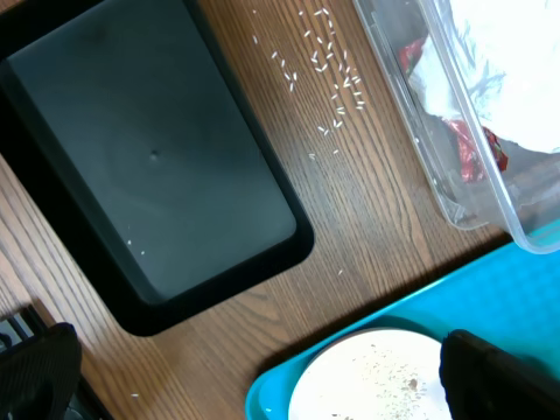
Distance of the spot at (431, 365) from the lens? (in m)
About 0.390 meters from the camera.
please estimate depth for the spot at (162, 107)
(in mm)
I'd say 317 millimeters.
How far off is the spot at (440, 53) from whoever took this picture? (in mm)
Estimated at 237 millimeters.
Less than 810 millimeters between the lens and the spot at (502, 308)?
yes
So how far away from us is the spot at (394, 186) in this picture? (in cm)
Close to 35.4 centimeters.
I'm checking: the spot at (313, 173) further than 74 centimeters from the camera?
no
